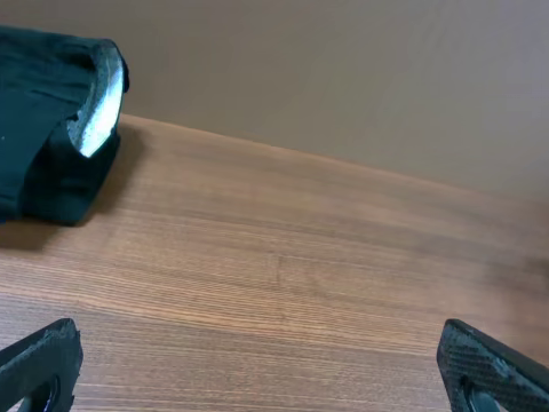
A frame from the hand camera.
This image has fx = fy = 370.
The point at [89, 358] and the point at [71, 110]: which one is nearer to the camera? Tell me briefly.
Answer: Closer: the point at [89, 358]
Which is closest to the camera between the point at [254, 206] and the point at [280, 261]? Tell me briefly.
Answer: Going with the point at [280, 261].
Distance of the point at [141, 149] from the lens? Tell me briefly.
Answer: It's 49.1 centimeters away.
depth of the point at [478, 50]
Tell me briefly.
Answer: That's 54.8 centimeters.
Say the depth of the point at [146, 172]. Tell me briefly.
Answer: 45.0 centimeters.
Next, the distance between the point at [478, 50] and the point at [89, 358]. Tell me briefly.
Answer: Best guess: 61.6 centimeters.
